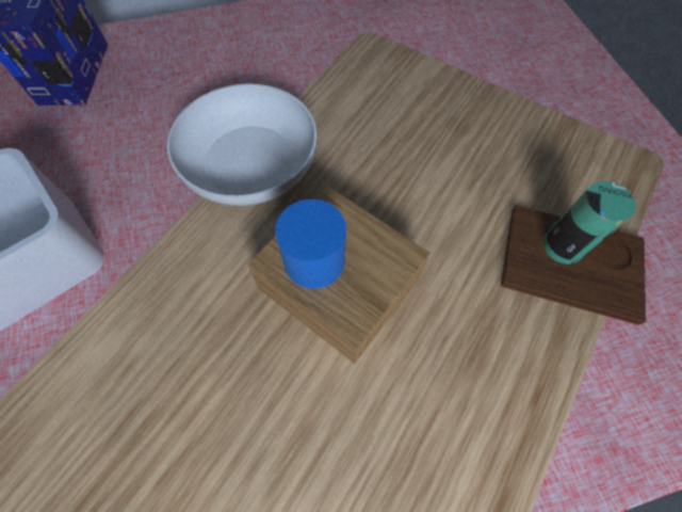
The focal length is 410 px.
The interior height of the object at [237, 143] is 0.033 m.
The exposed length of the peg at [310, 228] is 0.045 m.
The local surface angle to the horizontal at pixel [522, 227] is 0 degrees.
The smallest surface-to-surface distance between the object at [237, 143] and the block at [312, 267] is 0.032 m.
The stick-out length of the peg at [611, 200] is 0.069 m.
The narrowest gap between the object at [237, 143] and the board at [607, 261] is 0.189 m.
